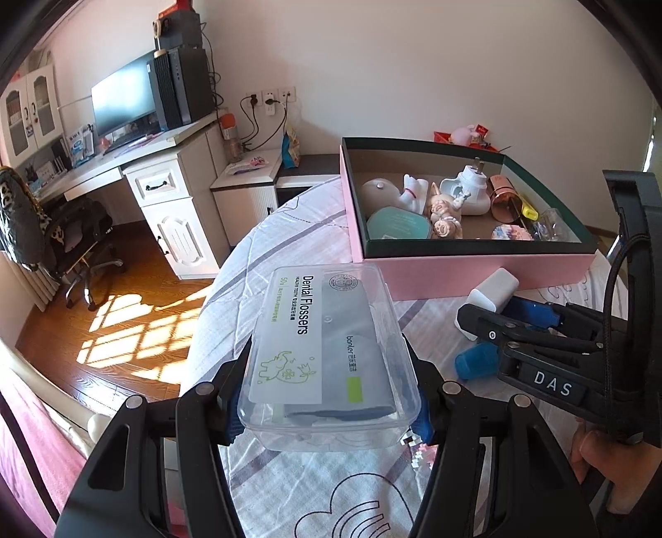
**Question:** How far away does the spot at pixel (479, 356) sit from the point where this was shot?
a. 7 cm
b. 27 cm
c. 14 cm
**Answer:** c. 14 cm

**Question:** Need depth of the spot at pixel (133, 282) from the camera.
a. 28 cm
b. 120 cm
c. 58 cm
**Answer:** b. 120 cm

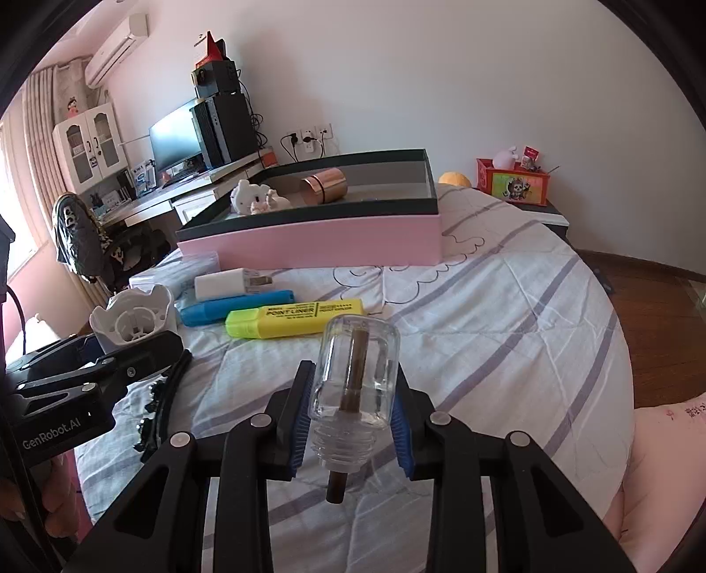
**Question:** How far away does the spot at pixel (201, 398) sit from the point where this was shot?
a. 15 cm
b. 8 cm
**Answer:** a. 15 cm

**Question:** Need depth of the spot at pixel (292, 139) from the camera.
a. 126 cm
b. 17 cm
c. 64 cm
d. 33 cm
**Answer:** a. 126 cm

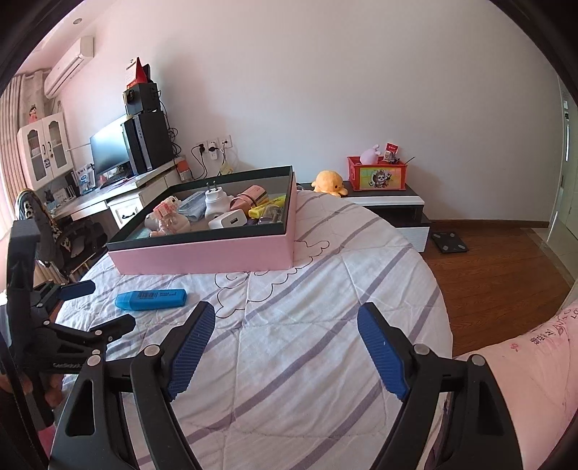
**Question:** How far away does the spot at pixel (420, 232) sit from the point where this was shot?
a. 201 cm
b. 109 cm
**Answer:** b. 109 cm

**Question:** Need depth of the spot at pixel (414, 365) from the camera.
a. 13 cm
b. 9 cm
c. 4 cm
d. 6 cm
**Answer:** d. 6 cm

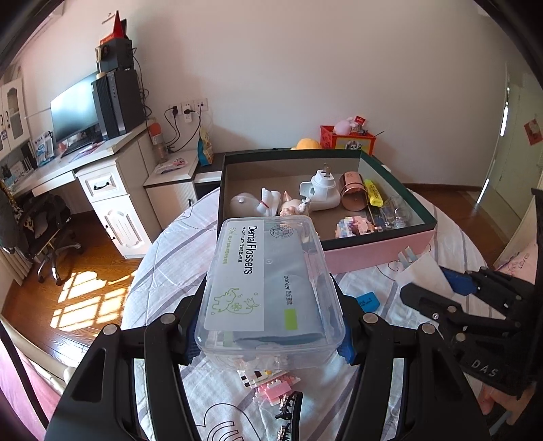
**Question:** How far away does the spot at pixel (283, 344) sit from the point where this was shot?
a. 14 cm
b. 7 cm
**Answer:** b. 7 cm

**Question:** Need depth of the spot at pixel (100, 121) from the camera.
a. 74 cm
b. 154 cm
**Answer:** a. 74 cm

